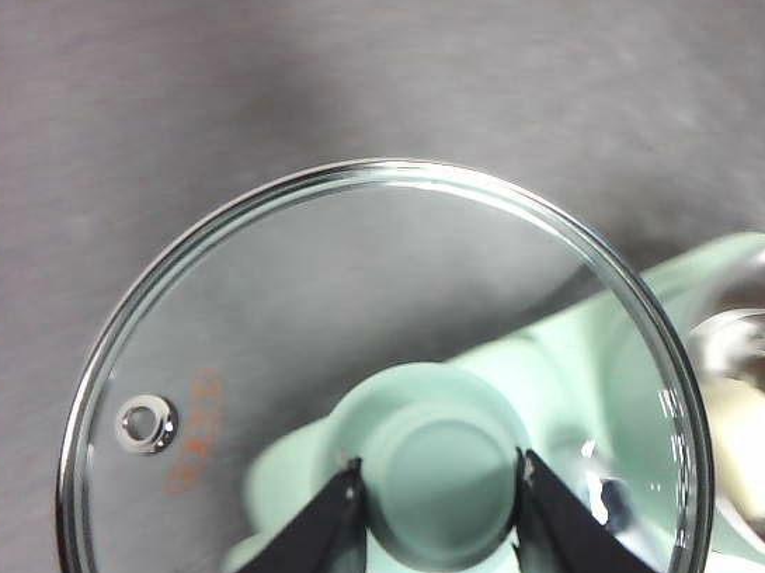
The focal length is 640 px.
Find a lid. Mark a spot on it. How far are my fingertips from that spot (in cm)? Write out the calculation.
Where the fingertips would meet: pixel (446, 477), depth ≈ 12.3 cm
Lid: pixel (413, 319), depth ≈ 39.5 cm
Forward = object depth − fingertip depth = 39.5 − 12.3 = 27.2 cm
Right of the fingertips ≈ -1.9 cm
Down from the fingertips ≈ -3.2 cm
Straight-line distance = √(forward² + right² + down²) = √(27.2² + (-1.9)² + (-3.2)²) = 27.5 cm
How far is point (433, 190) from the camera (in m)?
0.17
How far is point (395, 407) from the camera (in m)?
0.12
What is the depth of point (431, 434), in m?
0.11
